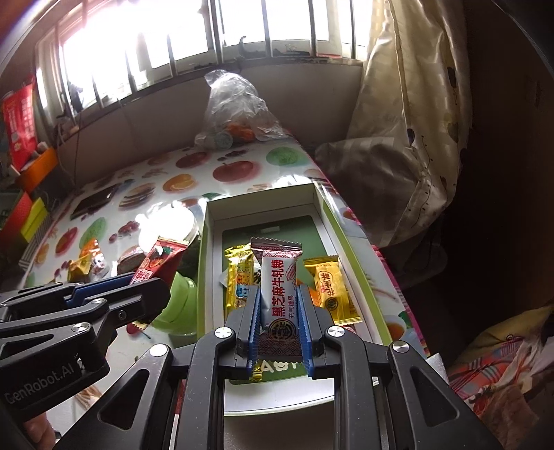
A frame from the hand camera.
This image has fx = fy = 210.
Relative to the camera, is the spot at pixel x=137, y=217 nearer than the spot at pixel x=269, y=230?
A) Yes
B) No
B) No
What depth does the camera see the spot at pixel x=402, y=236 at?
A) 478 millimetres
B) 1248 millimetres
C) 772 millimetres
D) 2018 millimetres
A) 478 millimetres
Say whether the spot at pixel x=321, y=265 sits closer to the lens than the spot at pixel x=98, y=209 does.
A) Yes
B) No
A) Yes
What's the camera's distance to the spot at pixel x=136, y=124?
A) 3161 millimetres
B) 492 millimetres
C) 1701 millimetres
D) 915 millimetres
B) 492 millimetres
